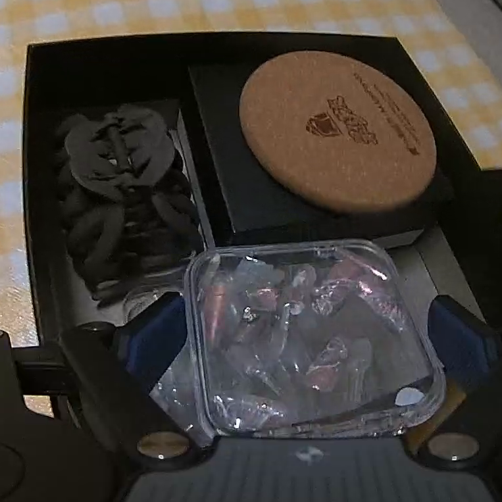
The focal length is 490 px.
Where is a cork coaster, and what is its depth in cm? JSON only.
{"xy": [333, 127], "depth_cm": 22.2}
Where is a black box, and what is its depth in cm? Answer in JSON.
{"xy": [95, 74], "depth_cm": 21.0}
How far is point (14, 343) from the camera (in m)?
0.176
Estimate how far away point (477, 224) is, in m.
0.228
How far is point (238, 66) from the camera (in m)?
0.237
